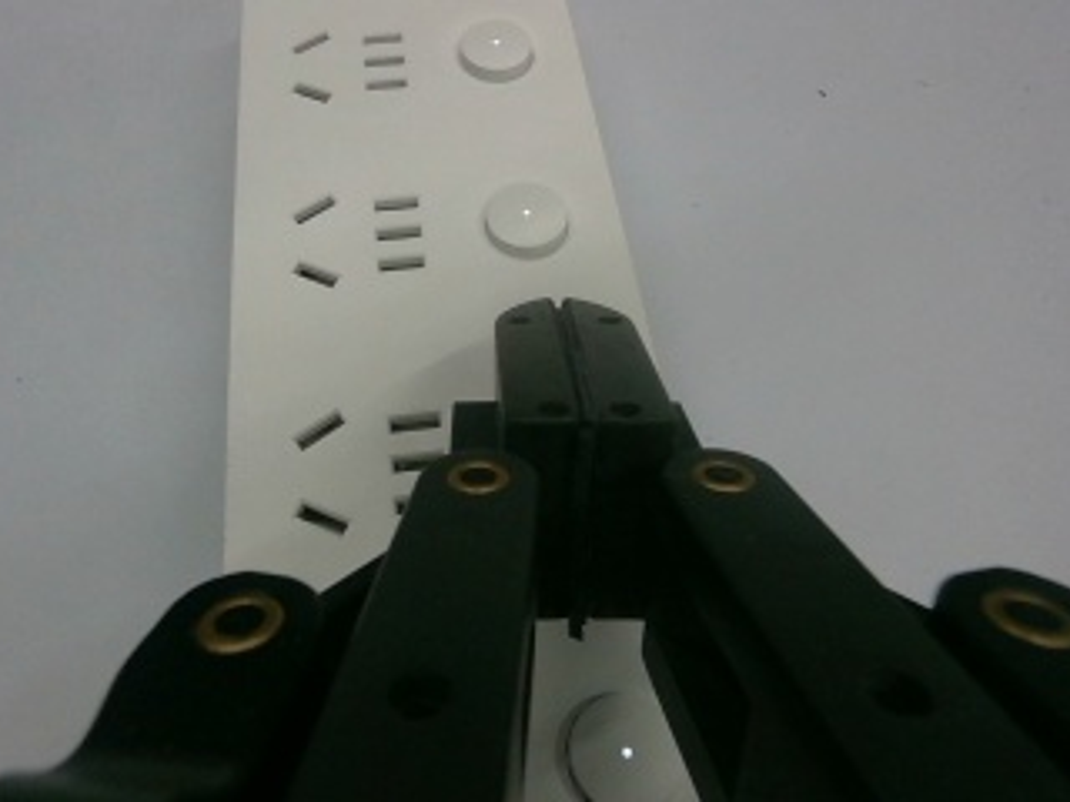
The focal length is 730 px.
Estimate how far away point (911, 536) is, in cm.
13.9
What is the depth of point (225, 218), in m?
0.170
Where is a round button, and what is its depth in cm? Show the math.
Position in the image: (496, 45)
Edges: (461, 60), (530, 43)
Span in pixels = √((530 - 461)² + (60 - 43)²) = 71 px
Physical span ≈ 1.5 cm
Depth = focal length · physical span / span in pixels = 730 · 1.5 / 71 = 15.4 cm
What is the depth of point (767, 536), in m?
0.069
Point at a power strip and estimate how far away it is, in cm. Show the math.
Position in the image: (426, 202)
Edges: (235, 287), (640, 300)
Span in pixels = √((640 - 235)² + (300 - 287)²) = 405 px
Physical span ≈ 7.0 cm
Depth = focal length · physical span / span in pixels = 730 · 7.0 / 405 = 12.6 cm
